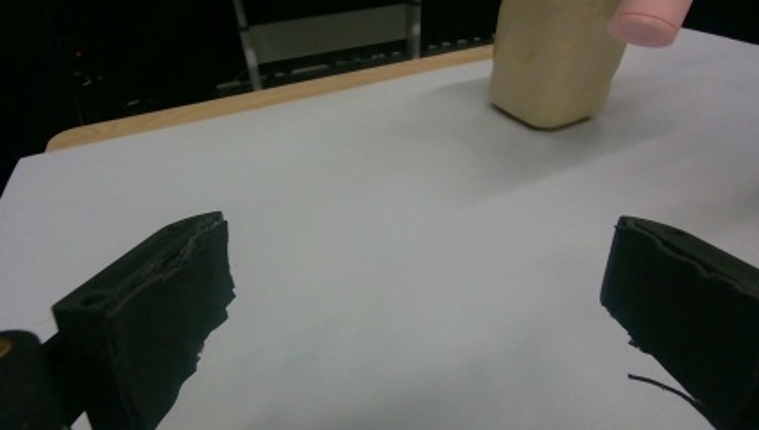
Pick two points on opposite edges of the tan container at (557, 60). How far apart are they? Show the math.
Actual span ≈ 9.7 cm
Opposite edges: (493, 65), (618, 65)
Apparent span = 618 − 493 = 125 px
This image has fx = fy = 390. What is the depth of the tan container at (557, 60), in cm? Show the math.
Depth = focal length × actual span ÷ apparent span = 390 × 9.7 ÷ 125 = 30.3 cm
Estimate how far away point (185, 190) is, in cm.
27.8
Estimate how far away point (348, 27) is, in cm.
166.8
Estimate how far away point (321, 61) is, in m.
1.712
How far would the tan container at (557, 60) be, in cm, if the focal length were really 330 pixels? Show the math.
Depth = focal length × actual span ÷ apparent span = 330 × 9.7 ÷ 125 = 25.6 cm
